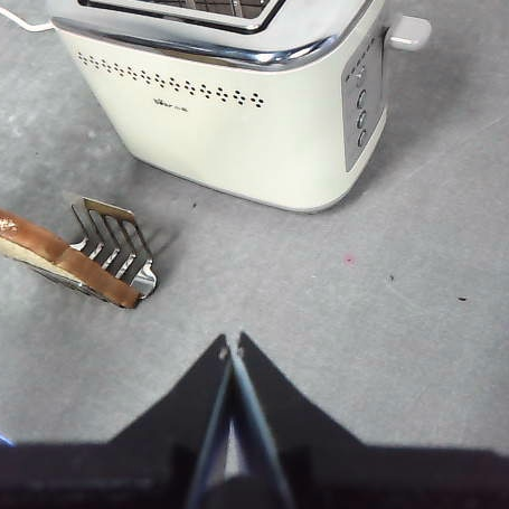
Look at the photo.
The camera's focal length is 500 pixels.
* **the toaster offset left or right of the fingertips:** 0.7 cm to the right
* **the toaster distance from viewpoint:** 32.8 cm
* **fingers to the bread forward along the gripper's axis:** 19.9 cm
